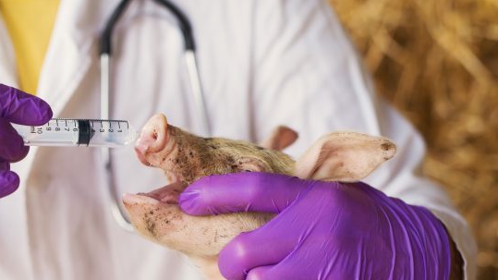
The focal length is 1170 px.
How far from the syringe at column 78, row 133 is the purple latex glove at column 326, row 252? ~0.17 meters
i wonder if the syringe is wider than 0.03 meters no
